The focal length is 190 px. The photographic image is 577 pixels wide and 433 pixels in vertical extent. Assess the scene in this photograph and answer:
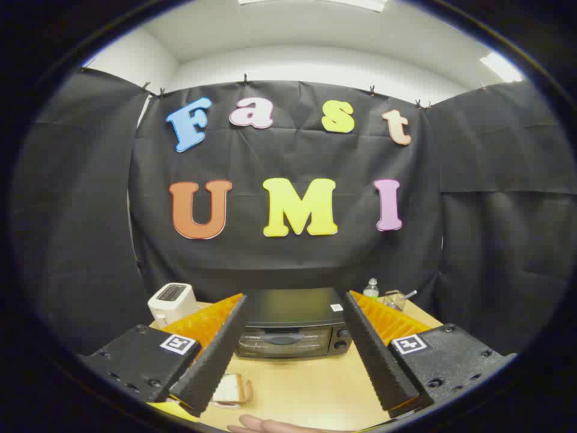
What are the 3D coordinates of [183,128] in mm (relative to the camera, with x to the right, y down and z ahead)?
(-553, -521, 797)

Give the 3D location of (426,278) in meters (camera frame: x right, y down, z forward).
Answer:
(0.846, 0.437, 0.909)

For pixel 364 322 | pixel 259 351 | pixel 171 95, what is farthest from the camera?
pixel 171 95

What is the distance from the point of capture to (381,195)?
2.896 feet

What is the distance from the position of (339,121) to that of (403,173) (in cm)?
46.6

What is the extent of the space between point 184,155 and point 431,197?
1384mm

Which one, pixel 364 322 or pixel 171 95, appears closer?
pixel 364 322

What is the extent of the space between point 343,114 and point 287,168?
0.474m

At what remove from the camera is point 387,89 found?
871 mm

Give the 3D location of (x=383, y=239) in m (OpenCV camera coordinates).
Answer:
(0.477, 0.133, 0.885)

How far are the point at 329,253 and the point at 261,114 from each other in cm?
84.0

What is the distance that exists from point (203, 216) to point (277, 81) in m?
0.932

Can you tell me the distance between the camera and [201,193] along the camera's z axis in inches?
32.42

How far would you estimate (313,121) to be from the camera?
0.854 metres

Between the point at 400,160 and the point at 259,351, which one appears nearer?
the point at 259,351

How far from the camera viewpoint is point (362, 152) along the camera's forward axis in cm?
88.1

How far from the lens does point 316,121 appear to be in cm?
85.5

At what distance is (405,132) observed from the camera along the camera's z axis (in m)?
0.901

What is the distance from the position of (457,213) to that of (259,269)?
3.805ft

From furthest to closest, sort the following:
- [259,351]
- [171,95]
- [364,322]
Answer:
[171,95] > [259,351] > [364,322]

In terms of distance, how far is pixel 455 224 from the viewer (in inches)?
32.55

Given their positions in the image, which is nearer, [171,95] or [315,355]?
[315,355]

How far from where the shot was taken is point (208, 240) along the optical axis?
822 mm
